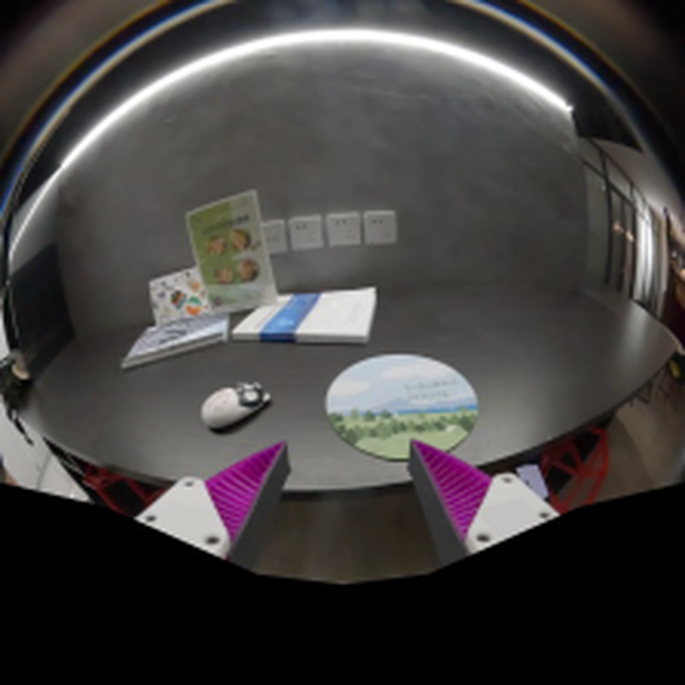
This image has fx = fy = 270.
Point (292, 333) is 0.021 metres above the tabletop.
